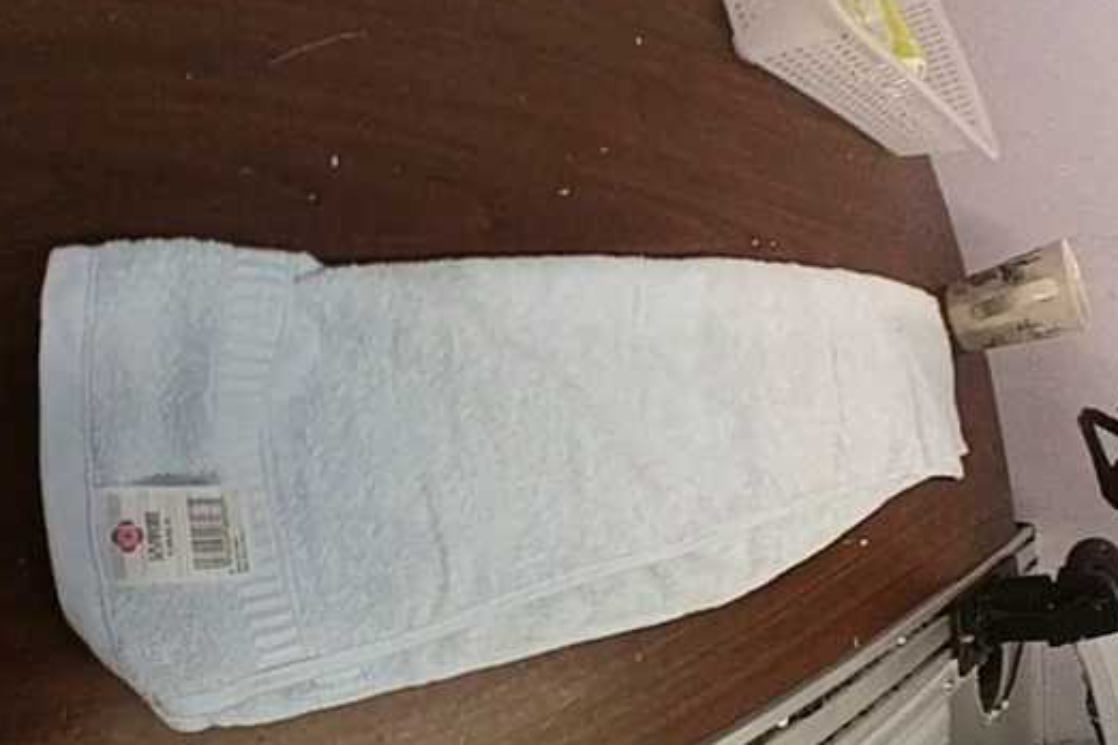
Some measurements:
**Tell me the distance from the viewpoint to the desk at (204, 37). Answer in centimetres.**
25.6

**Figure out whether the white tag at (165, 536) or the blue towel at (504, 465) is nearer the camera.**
white tag

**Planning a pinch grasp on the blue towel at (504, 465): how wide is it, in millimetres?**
168

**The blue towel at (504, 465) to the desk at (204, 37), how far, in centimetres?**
22.3

